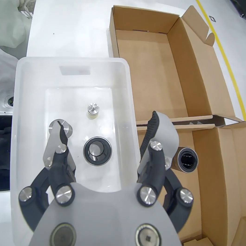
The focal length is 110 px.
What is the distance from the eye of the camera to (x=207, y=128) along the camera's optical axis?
0.284 meters

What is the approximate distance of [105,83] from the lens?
28.3 cm

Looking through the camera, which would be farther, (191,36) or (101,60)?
(191,36)

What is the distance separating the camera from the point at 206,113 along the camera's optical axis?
29.7cm

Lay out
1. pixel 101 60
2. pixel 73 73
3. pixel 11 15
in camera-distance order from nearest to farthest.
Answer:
pixel 101 60 < pixel 73 73 < pixel 11 15

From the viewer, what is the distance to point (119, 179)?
27.0 centimetres

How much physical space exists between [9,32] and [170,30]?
0.530 metres

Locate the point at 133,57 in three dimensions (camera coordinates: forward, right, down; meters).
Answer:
(0.333, 0.034, -0.198)

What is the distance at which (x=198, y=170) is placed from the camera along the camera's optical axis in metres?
0.325

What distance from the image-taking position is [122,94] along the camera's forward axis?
23.8 centimetres

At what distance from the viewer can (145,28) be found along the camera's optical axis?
1.152ft

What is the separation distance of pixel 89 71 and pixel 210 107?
0.303 metres

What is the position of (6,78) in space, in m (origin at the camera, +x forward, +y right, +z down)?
(0.727, -0.898, -0.345)

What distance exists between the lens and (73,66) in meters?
0.203

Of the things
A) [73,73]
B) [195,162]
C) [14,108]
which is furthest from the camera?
[195,162]

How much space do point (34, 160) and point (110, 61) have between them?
0.869 ft

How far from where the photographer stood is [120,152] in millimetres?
279

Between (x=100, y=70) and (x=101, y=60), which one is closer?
(x=101, y=60)

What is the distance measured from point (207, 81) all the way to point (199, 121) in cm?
11.8

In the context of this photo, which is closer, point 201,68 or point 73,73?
point 73,73

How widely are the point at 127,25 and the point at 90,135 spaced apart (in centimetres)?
35.6

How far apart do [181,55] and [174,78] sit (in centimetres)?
7.0

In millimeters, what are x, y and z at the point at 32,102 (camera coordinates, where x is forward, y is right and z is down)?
(239, -213, -47)
